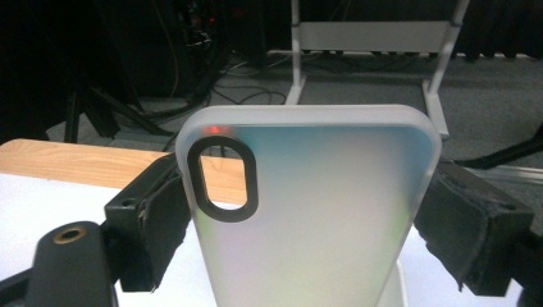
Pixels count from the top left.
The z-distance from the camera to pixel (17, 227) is 355 millimetres.
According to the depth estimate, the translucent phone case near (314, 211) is 82 millimetres from the camera.
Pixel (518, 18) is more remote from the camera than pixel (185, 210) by 1510 millimetres.
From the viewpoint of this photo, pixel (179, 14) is 1613 millimetres away.
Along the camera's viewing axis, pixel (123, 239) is 66 millimetres out.
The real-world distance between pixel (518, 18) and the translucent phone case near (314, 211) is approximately 2212 millimetres.
